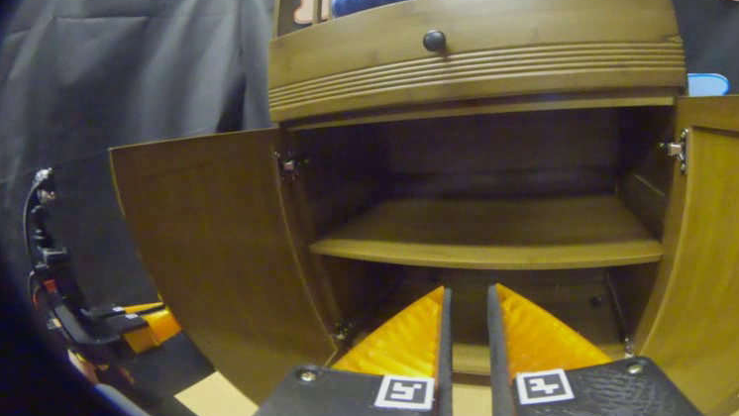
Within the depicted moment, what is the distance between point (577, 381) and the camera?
59 millimetres

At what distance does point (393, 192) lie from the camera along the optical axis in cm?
82.6

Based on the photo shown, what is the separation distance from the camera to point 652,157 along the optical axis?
0.30 metres

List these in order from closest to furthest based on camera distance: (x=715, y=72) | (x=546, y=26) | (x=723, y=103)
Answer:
(x=723, y=103) → (x=546, y=26) → (x=715, y=72)

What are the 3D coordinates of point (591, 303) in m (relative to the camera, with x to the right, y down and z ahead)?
(0.444, 0.256, 0.534)

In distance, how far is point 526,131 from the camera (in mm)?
631

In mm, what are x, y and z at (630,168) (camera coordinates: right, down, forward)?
(452, -63, 419)

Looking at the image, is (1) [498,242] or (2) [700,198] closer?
(2) [700,198]

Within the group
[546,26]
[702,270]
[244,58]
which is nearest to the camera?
[702,270]

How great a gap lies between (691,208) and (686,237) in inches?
1.46

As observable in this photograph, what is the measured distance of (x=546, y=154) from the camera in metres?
0.62

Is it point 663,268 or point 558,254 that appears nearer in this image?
point 663,268

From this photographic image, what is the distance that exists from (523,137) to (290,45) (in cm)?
53.5

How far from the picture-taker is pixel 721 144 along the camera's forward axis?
0.430 ft

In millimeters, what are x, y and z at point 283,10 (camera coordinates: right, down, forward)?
(-165, -341, 414)

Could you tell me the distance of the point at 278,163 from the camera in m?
0.46

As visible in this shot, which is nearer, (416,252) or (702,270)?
(702,270)

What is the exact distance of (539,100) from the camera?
0.891 feet

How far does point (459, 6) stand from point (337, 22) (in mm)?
168

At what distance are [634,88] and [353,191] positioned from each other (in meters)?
0.55

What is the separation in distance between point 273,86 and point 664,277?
24.02 inches

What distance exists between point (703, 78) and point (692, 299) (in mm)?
627

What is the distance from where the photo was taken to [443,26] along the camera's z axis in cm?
29.1
